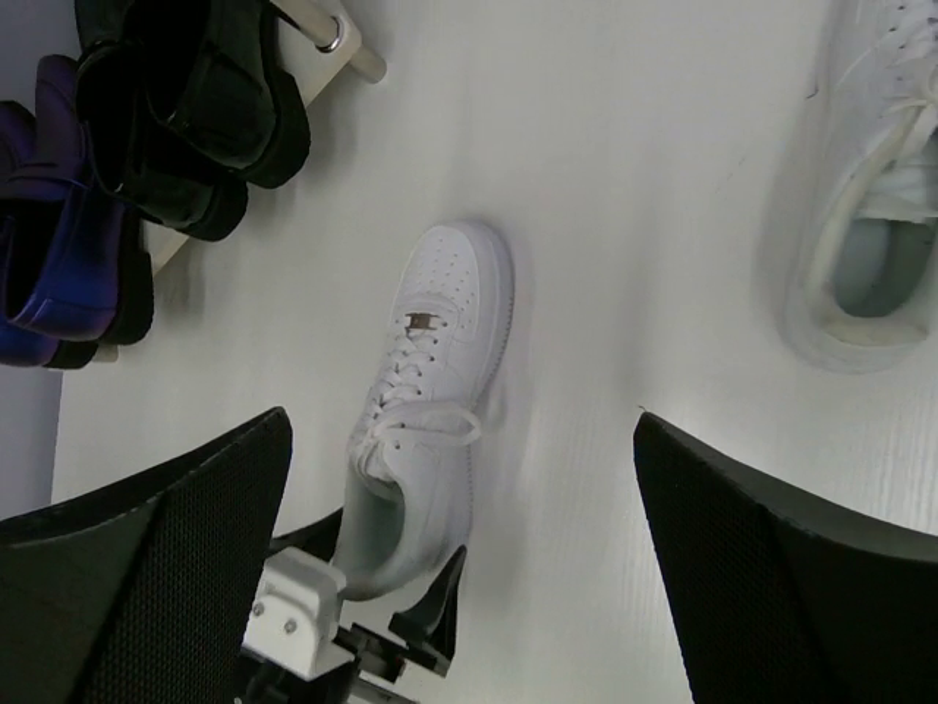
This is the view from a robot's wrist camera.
- Is it a move to the right to line the TCP up with the sneaker seen at [408, 484]? Return a boolean.
- False
